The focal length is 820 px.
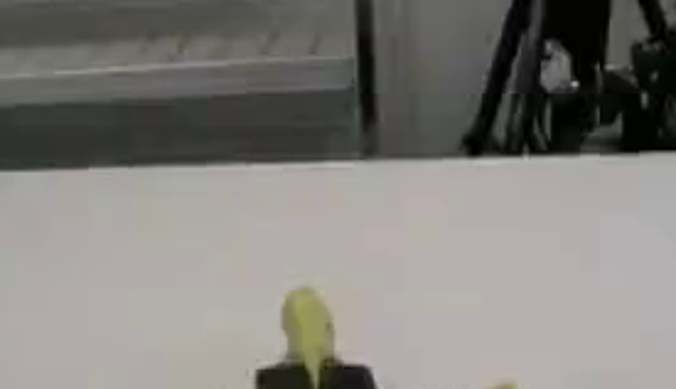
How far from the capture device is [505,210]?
430 mm

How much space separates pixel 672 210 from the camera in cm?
41.8

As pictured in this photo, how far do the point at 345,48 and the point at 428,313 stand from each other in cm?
70.9

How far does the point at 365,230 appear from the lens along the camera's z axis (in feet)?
1.377

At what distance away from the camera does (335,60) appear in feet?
3.076

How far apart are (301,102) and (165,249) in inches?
36.54

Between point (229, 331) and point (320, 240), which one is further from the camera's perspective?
point (320, 240)

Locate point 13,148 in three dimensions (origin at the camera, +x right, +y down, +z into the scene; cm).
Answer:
(-57.3, -8.0, 140.9)

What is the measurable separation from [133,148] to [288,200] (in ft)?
3.232

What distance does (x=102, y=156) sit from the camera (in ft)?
4.582

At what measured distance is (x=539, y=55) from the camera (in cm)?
101.1

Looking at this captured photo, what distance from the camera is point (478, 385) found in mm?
302

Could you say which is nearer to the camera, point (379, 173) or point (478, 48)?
point (379, 173)

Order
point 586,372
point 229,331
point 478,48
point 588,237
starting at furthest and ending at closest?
point 478,48 > point 588,237 > point 229,331 > point 586,372

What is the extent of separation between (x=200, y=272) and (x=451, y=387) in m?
0.144

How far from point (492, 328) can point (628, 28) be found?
1.059 m

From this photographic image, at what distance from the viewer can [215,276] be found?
38.8cm

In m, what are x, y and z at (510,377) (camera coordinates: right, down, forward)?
(0.063, 0.068, 0.304)

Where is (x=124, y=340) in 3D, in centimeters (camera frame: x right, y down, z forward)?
(-9.1, 6.2, 34.2)

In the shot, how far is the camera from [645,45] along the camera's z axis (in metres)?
1.027

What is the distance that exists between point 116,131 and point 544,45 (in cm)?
73.3

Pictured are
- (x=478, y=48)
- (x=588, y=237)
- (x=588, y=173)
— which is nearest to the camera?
(x=588, y=237)

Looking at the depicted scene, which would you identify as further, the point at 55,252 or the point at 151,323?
the point at 55,252
